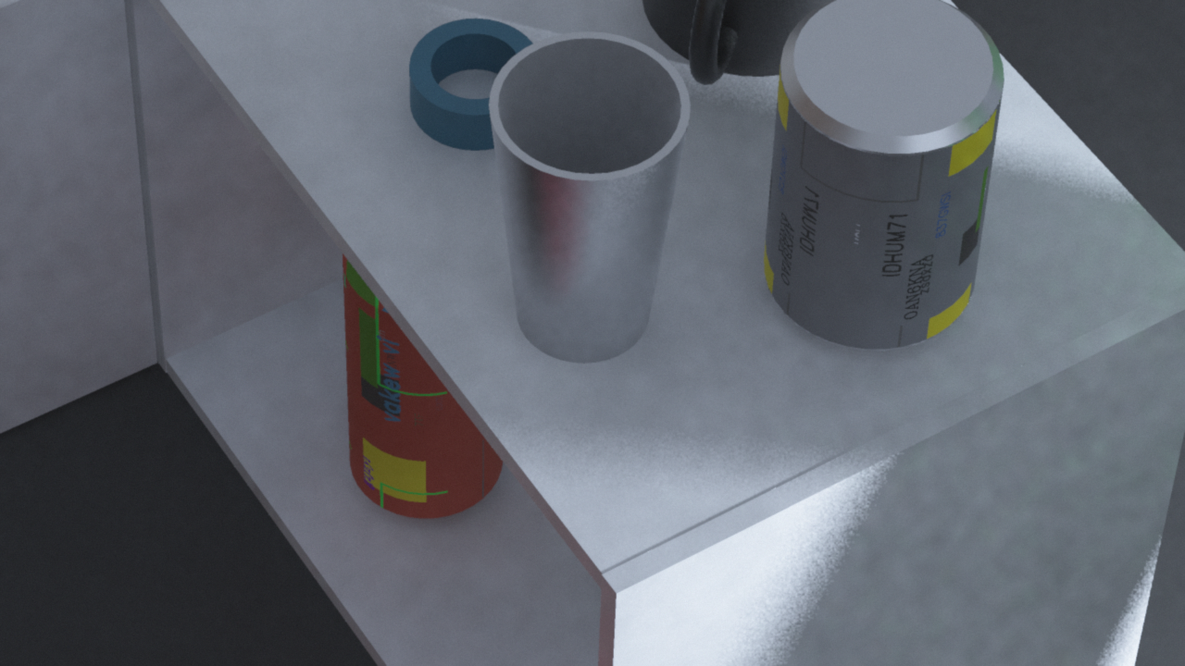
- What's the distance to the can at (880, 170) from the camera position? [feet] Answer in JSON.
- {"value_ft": 4.5}
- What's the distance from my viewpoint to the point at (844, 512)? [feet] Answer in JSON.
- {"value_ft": 4.7}
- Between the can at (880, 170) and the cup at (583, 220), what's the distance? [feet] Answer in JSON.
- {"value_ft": 0.3}
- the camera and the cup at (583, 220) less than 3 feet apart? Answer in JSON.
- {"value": false}
